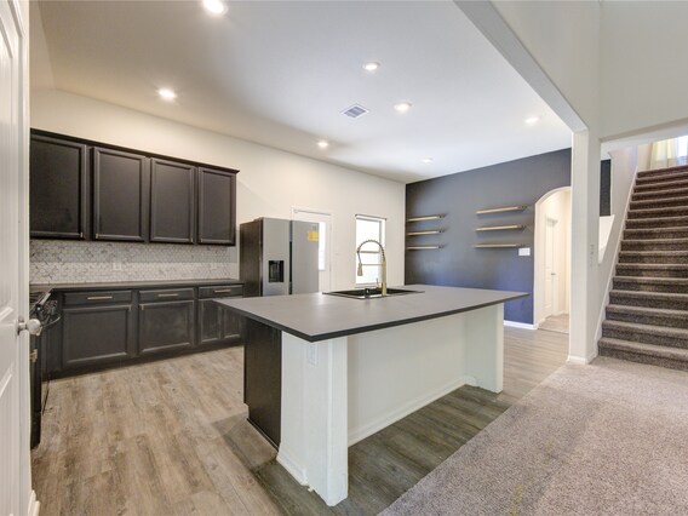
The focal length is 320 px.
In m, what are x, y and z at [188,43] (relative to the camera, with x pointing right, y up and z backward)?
(-1.25, 1.73, -2.63)

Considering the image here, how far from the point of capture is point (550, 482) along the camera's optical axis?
5.41ft

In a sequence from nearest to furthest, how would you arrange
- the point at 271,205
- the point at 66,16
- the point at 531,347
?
1. the point at 66,16
2. the point at 531,347
3. the point at 271,205

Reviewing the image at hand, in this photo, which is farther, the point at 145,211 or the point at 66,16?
the point at 145,211

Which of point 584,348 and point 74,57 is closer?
point 74,57

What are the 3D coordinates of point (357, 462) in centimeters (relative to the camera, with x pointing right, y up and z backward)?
(8, -117, -185)

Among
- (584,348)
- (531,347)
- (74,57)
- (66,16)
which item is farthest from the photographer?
(531,347)

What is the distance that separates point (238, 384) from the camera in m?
2.98

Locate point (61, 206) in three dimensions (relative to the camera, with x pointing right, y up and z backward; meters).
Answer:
(-2.80, 0.51, -3.24)

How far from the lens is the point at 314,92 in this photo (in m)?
3.36

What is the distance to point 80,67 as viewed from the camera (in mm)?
2995

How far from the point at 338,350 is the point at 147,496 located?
3.97 ft

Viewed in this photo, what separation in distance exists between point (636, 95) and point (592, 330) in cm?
257

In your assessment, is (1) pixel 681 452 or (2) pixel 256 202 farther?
(2) pixel 256 202

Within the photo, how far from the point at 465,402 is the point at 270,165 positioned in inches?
164

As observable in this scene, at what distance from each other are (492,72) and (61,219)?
4385 millimetres

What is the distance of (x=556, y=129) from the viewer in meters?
4.26

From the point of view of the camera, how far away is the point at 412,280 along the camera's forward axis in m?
7.24

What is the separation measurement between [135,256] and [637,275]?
6508 mm

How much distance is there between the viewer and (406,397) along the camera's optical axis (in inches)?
94.4

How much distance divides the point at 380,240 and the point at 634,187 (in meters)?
4.65

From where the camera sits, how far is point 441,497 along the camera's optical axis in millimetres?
1560

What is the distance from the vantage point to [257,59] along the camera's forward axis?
9.29 ft
